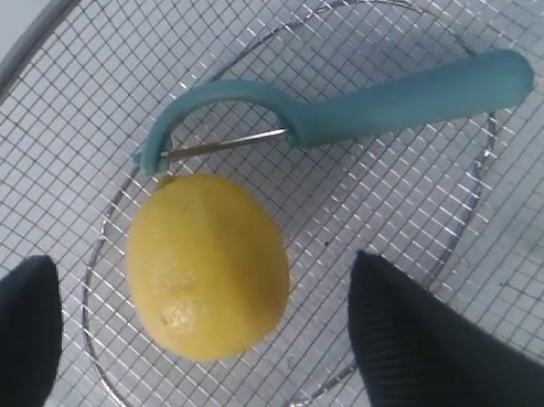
**Question:** What's the tool-frame vertical offset between the gripper's line and the teal peeler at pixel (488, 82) (millimeters)?
**Answer:** 22 up

**Question:** Estimate the left/right move needed to align the gripper with the teal peeler. (Unit: millimeters)
**Answer:** 110 right

**Question:** Along the approach direction, how far is the lemon past the fingertips (millimeters)? Leave out the unit.
**Answer:** 50

**Question:** How much more forward travel do the fingers need to be level with the teal peeler (millimeters)? Leave out the unit.
**Answer:** 107

